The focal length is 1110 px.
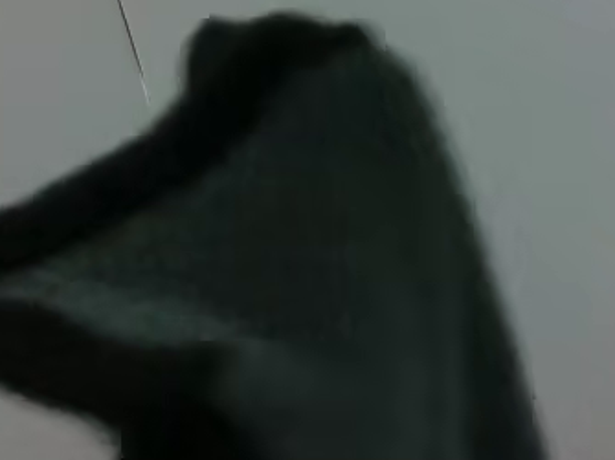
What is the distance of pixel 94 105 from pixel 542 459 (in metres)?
0.367

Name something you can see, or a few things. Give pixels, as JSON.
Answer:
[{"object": "towel", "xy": [301, 378]}]

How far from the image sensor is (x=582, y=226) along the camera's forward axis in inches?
29.25

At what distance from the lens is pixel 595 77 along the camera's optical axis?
0.788 meters

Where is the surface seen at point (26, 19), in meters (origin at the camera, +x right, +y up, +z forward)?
(-0.188, 0.142, 0.758)

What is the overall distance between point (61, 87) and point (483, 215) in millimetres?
292

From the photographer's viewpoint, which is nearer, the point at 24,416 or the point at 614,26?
the point at 24,416

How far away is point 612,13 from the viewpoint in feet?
2.664

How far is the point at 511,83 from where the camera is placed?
0.779 metres

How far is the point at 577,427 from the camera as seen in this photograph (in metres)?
0.696

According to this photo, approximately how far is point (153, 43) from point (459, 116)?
216 millimetres

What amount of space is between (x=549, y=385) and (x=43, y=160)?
354 millimetres

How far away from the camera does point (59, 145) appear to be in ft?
2.386

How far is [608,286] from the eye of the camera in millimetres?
729

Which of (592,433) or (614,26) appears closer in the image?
(592,433)

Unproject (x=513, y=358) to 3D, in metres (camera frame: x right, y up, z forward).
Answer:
(0.131, -0.082, 0.707)

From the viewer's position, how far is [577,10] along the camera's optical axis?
2.654 ft
